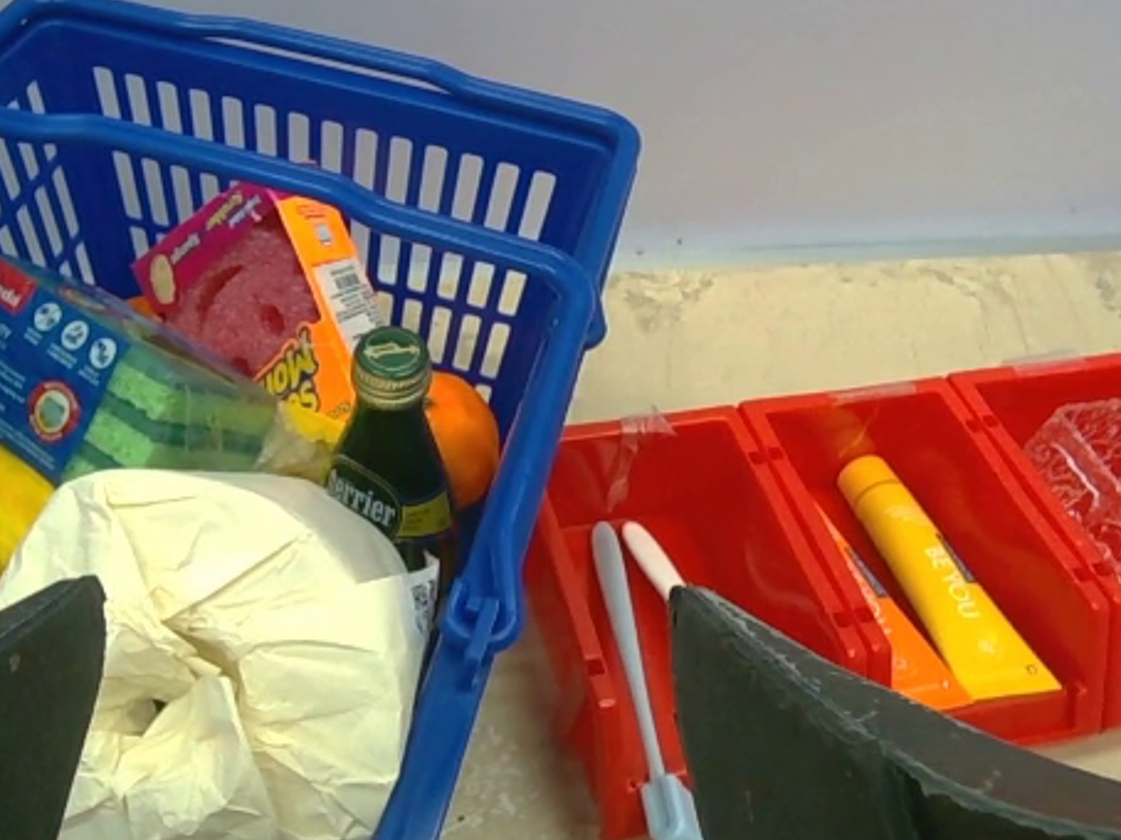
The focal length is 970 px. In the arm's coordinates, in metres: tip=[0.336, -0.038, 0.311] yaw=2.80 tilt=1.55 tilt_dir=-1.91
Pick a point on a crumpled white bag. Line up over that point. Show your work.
Crumpled white bag: at (248, 665)
Spot straight below the gripper: (379, 832)
Error right in the picture: about -0.032 m
Error up in the picture: about 0.031 m
Picture right, in the arm's axes = (cos(yaw), sin(yaw)) = (cos(2.80), sin(2.80)) = (-0.942, 0.335)
Picture up, in the arm's axes = (-sin(yaw), cos(yaw)) = (-0.335, -0.942)
Move = error right * picture right + error up * picture up = -0.032 * (-0.942, 0.335) + 0.031 * (-0.335, -0.942) = (0.020, -0.040) m
Target = tip + move = (0.336, -0.038) + (0.020, -0.040) = (0.356, -0.078) m
Length of the move = sqrt(0.020^2 + (-0.040)^2) = 0.045 m
Already lined up (within 0.02 m)? 0.045 >= 0.02, so no
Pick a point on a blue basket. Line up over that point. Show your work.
Blue basket: at (371, 124)
Spot straight below the gripper: (379, 832)
Error right in the picture: about -0.015 m
Error up in the picture: about 0.309 m
Picture right, in the arm's axes = (cos(yaw), sin(yaw)) = (cos(2.80), sin(2.80)) = (-0.942, 0.335)
Picture up, in the arm's axes = (-sin(yaw), cos(yaw)) = (-0.335, -0.942)
Move = error right * picture right + error up * picture up = -0.015 * (-0.942, 0.335) + 0.309 * (-0.335, -0.942) = (-0.089, -0.296) m
Target = tip + move = (0.336, -0.038) + (-0.089, -0.296) = (0.247, -0.334) m
Length of the move = sqrt((-0.089)^2 + (-0.296)^2) = 0.309 m
Already lined up (within 0.02 m)? 0.309 >= 0.02, so no
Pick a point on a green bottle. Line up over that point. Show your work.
Green bottle: at (388, 468)
Spot straight below the gripper: (379, 832)
Error right in the picture: about -0.002 m
Error up in the picture: about 0.150 m
Picture right, in the arm's axes = (cos(yaw), sin(yaw)) = (cos(2.80), sin(2.80)) = (-0.942, 0.335)
Picture up, in the arm's axes = (-sin(yaw), cos(yaw)) = (-0.335, -0.942)
Move = error right * picture right + error up * picture up = -0.002 * (-0.942, 0.335) + 0.150 * (-0.335, -0.942) = (-0.048, -0.142) m
Target = tip + move = (0.336, -0.038) + (-0.048, -0.142) = (0.288, -0.180) m
Length of the move = sqrt((-0.048)^2 + (-0.142)^2) = 0.150 m
Already lined up (within 0.02 m)? 0.150 >= 0.02, so no
